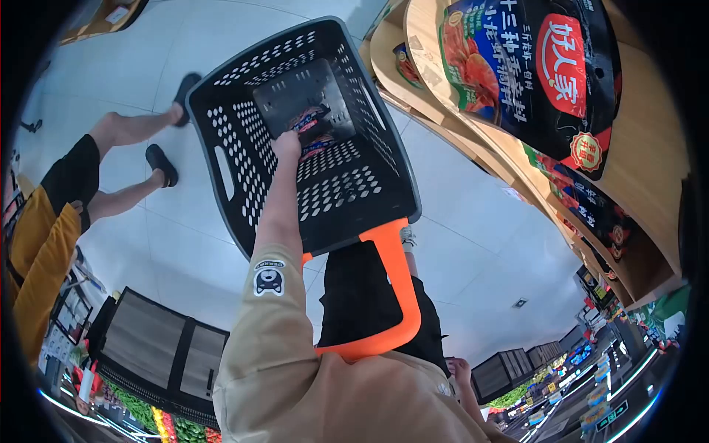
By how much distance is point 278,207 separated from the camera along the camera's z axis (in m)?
0.34

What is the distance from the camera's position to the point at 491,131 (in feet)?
1.04

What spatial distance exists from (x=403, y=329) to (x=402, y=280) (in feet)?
0.27

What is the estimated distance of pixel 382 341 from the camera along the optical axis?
0.994 feet

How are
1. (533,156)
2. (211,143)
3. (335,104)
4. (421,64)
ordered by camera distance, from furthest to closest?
(335,104) → (211,143) → (533,156) → (421,64)

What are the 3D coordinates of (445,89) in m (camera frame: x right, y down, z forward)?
(0.144, -0.213, 0.274)

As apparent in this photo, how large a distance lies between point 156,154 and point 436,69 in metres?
1.27

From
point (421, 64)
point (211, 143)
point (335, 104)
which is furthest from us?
point (335, 104)

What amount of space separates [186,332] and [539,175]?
2.43 metres

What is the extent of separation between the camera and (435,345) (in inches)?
21.35

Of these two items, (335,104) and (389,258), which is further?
(335,104)

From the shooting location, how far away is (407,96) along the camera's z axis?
0.53m

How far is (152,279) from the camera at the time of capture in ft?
4.70

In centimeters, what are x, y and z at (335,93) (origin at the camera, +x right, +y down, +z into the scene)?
(-5.9, -51.8, 74.9)

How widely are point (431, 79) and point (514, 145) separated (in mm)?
208

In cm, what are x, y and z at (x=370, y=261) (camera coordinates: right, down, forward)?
(3.9, 6.3, 45.7)

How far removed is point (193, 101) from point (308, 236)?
1.371ft

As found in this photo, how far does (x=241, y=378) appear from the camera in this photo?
134 millimetres

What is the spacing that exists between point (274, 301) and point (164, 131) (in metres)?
1.16

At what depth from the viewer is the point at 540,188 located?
387 millimetres

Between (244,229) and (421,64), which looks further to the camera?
(244,229)

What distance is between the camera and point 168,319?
1669 mm

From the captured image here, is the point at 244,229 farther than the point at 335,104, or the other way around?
the point at 335,104
